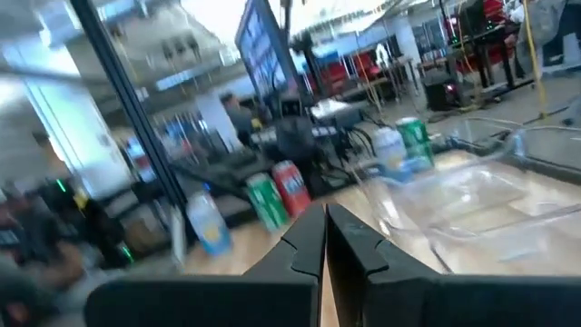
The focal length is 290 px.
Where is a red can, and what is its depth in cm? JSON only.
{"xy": [287, 177], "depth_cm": 68.4}
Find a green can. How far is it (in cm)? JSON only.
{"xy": [263, 192], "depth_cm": 65.1}
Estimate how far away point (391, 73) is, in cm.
486.1
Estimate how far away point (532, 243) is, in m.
0.351
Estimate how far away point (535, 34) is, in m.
2.851
